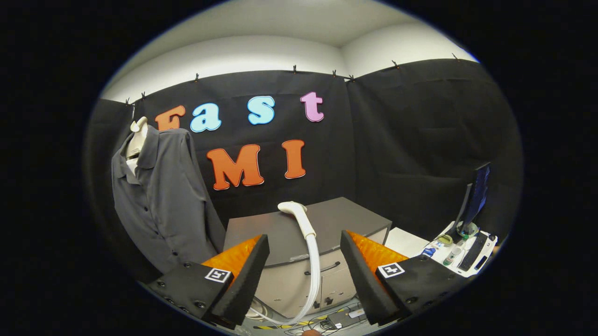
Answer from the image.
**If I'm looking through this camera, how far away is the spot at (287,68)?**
approximately 121.7 cm

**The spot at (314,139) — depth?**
approximately 128.8 cm

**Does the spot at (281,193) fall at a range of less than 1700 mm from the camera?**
yes

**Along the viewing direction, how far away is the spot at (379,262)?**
approximately 8.2 cm

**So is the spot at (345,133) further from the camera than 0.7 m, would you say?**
yes

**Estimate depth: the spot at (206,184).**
approximately 100.5 cm

